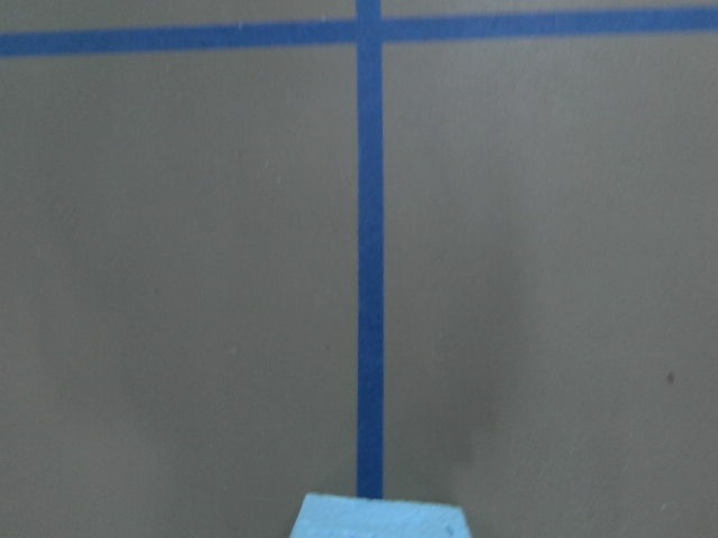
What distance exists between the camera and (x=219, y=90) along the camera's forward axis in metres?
0.21

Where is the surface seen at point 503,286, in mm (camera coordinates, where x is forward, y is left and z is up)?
(200, -56, -7)

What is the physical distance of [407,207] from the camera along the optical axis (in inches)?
8.01

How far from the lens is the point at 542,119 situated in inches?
8.00

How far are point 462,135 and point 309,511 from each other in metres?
0.15

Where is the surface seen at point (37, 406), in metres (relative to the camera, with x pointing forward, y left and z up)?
(0.205, 0.128, -0.055)

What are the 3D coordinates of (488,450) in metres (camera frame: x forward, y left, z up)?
(0.196, -0.049, -0.069)

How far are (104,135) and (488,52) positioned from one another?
0.519ft

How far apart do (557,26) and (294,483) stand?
0.21m

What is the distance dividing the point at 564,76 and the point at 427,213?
7.7 centimetres

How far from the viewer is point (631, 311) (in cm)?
19.7

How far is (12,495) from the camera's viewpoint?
0.20 m

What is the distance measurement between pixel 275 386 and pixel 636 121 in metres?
0.17

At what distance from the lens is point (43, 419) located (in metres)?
0.20

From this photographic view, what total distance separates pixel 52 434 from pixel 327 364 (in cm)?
11.2

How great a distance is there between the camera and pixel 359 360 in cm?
20.1

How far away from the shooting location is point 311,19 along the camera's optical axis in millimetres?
210

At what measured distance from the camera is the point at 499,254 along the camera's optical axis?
0.659 ft
